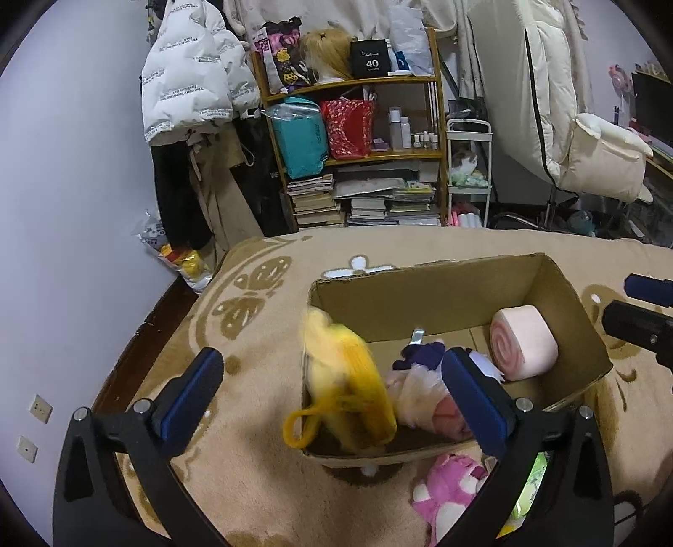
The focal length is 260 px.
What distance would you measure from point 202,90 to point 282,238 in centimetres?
53.8

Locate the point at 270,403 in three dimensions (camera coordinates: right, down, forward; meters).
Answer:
(-0.068, 0.140, 0.252)

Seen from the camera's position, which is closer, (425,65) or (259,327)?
(259,327)

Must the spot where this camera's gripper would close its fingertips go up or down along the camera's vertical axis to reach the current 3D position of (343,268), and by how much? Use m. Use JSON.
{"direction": "up", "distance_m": 0.044}

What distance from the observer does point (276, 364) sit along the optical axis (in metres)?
0.290

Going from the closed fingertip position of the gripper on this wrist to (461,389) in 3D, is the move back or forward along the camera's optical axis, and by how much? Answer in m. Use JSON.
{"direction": "back", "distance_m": 0.044}

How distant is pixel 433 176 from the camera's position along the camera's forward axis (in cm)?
101.8

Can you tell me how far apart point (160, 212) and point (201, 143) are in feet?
1.018

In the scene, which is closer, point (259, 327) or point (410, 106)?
point (259, 327)

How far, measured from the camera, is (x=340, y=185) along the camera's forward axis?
1.072 meters

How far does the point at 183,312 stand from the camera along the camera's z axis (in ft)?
3.721

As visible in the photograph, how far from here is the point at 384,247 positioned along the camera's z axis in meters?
0.455

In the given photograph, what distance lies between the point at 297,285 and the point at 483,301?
26.7 cm

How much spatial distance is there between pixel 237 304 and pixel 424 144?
0.981m

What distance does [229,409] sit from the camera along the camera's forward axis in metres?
0.249

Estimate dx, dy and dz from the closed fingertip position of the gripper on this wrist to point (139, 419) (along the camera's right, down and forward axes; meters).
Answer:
(-0.059, 0.009, -0.077)

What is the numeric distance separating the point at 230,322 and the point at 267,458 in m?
0.221

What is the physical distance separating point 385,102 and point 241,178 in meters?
0.728

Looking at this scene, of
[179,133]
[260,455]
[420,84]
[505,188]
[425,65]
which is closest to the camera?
[260,455]

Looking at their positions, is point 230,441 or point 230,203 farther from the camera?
point 230,203

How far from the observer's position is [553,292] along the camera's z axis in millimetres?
190

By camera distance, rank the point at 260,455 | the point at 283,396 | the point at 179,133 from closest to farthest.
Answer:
the point at 260,455 → the point at 283,396 → the point at 179,133

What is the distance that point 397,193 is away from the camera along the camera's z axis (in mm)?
1046

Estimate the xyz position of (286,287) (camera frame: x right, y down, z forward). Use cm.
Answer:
(-7.3, 2.0, 40.6)

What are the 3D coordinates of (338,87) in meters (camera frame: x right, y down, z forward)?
(0.021, -0.722, 0.816)

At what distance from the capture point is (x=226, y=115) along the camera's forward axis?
2.122 ft

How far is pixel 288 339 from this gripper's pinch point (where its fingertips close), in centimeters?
20.0
